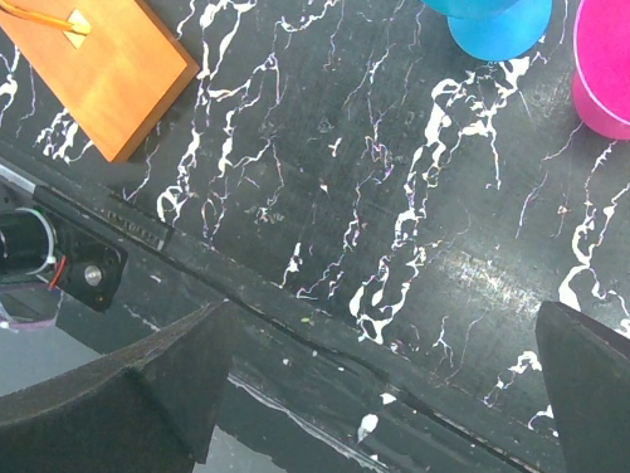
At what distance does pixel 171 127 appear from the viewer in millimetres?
509

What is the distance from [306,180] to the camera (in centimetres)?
46.0

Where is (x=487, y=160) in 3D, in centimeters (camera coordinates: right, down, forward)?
(12.9, -5.7, 39.4)

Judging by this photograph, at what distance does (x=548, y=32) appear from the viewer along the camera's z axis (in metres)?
0.366

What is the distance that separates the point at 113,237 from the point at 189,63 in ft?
0.619

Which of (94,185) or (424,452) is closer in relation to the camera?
(424,452)

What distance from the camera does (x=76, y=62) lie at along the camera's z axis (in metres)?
0.518

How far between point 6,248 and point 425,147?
378 mm

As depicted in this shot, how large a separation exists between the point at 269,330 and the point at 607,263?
288mm

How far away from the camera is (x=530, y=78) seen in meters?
0.375

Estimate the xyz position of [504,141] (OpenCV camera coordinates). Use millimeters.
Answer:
(140, -70, 387)

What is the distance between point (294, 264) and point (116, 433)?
384 millimetres

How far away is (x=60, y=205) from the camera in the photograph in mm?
579

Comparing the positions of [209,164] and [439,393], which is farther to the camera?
[209,164]

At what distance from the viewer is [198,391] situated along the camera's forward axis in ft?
0.410

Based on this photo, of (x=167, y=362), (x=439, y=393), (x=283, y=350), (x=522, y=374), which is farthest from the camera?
(x=283, y=350)

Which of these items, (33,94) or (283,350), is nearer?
(283,350)

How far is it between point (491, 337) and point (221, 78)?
12.24 inches

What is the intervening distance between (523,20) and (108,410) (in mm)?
374

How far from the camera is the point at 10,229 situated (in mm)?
531

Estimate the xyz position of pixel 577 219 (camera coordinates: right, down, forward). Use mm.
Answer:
(190, -12, 372)

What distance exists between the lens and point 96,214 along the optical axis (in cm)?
56.8

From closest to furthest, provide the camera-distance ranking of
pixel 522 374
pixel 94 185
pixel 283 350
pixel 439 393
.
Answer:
1. pixel 522 374
2. pixel 439 393
3. pixel 283 350
4. pixel 94 185
